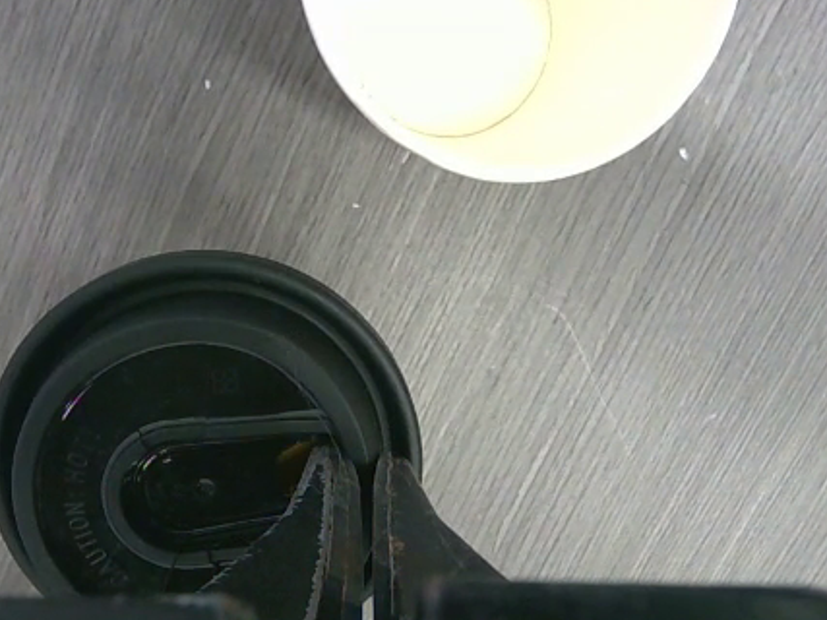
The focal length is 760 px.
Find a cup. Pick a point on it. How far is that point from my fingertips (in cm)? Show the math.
Where the fingertips would meet: at (364, 463), depth ≈ 14.9 cm
Cup: at (520, 41), depth ≈ 23.0 cm
Forward = object depth - fingertip depth = 23.0 - 14.9 = 8.1 cm
Right of the fingertips ≈ 4.5 cm
Down from the fingertips ≈ -11.8 cm
Distance = sqrt(forward^2 + right^2 + down^2) = sqrt(8.1^2 + 4.5^2 + (-11.8)^2) = 15.0 cm
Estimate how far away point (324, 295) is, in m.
0.150
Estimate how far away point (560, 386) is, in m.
0.262
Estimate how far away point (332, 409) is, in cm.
14.2
